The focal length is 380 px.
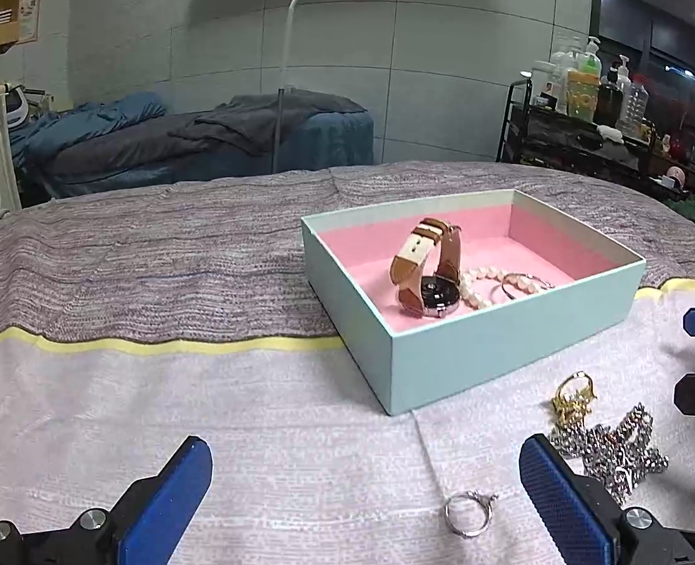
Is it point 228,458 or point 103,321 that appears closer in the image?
point 228,458

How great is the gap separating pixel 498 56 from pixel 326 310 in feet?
4.56

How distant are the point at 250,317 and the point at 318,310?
45 millimetres

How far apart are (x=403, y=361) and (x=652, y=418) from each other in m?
0.14

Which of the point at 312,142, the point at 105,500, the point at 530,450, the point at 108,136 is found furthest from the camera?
the point at 108,136

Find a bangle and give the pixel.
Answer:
(527, 284)

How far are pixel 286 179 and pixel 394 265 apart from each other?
14.07 inches

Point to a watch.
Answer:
(431, 268)

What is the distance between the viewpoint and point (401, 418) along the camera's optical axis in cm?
17.0

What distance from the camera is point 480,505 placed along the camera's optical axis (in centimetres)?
12.6

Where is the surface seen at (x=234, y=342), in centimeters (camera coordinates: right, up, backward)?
(-6.8, -3.5, -22.3)

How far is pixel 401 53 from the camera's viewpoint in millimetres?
1299

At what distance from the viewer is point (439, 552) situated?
110 millimetres

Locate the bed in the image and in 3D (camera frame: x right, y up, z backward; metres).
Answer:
(240, 486), at (-0.044, -0.080, -0.134)

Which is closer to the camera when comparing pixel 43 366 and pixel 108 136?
pixel 43 366

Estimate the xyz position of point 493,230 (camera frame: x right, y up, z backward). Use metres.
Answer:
(0.133, 0.050, -0.332)

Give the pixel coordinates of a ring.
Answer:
[466,514]

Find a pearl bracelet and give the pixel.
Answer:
(480, 293)

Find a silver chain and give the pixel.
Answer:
[614, 455]

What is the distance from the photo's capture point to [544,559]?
100mm

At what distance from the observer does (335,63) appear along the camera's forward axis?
1403mm

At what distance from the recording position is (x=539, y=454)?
0.293 ft

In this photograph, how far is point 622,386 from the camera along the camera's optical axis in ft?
0.56
